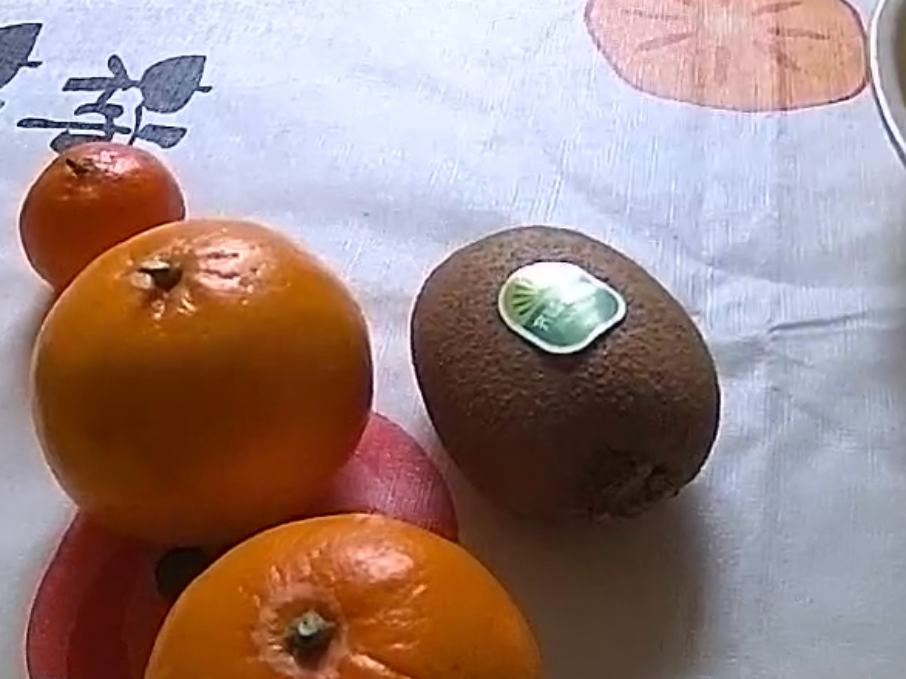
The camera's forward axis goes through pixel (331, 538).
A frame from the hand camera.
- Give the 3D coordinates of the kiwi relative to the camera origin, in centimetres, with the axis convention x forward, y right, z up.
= (18.4, 3.7, 0.2)
